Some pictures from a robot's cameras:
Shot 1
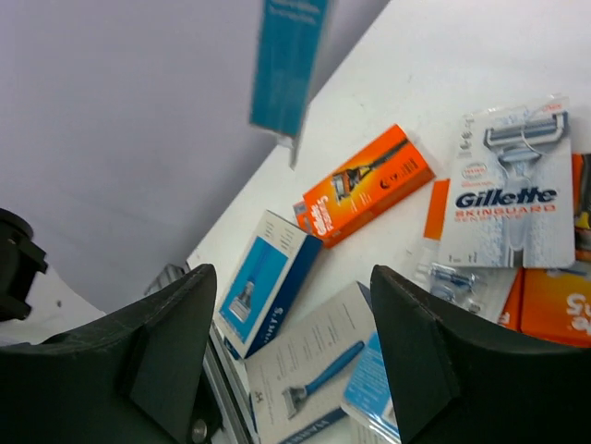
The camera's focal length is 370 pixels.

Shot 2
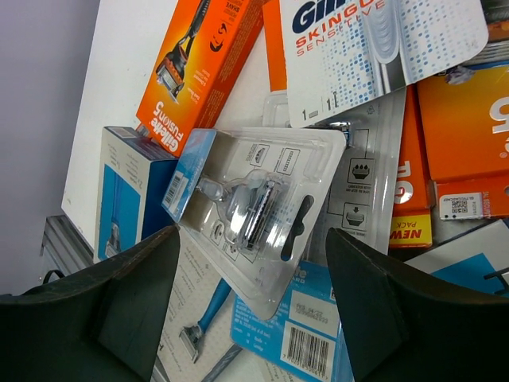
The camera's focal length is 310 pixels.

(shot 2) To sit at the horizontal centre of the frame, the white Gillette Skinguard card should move left.
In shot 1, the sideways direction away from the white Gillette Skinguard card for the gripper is left.
